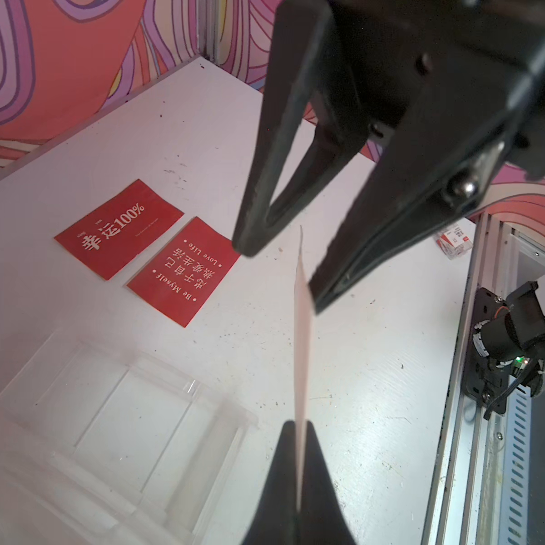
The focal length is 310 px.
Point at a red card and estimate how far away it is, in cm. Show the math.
Location: (126, 224)
Endpoints: (79, 260), (157, 195)
Apparent span = √((157 - 79)² + (260 - 195)²) = 102 px
Real span ≈ 14.1 cm
Distance = focal length × real span / apparent span = 310 × 14.1 / 102 = 42.9 cm
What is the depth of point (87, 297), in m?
0.39
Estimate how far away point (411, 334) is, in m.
0.49
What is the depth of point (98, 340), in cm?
36.9
